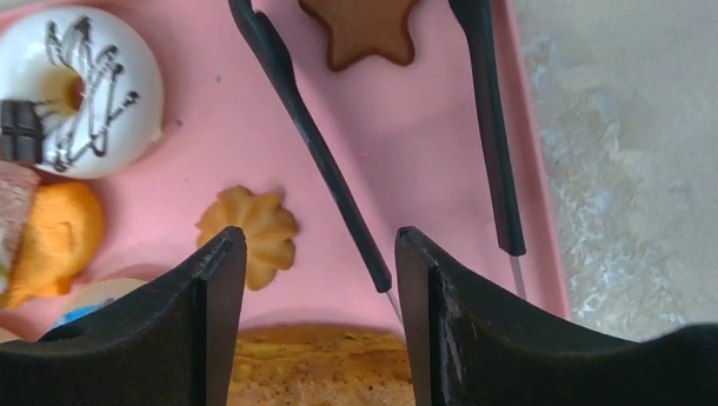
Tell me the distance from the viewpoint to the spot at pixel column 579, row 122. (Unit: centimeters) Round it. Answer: 21cm
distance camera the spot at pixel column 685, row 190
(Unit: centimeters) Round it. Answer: 21cm
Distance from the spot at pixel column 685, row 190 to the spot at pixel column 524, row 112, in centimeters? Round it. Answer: 7cm
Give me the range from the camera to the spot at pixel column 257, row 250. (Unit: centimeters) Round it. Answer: 21cm
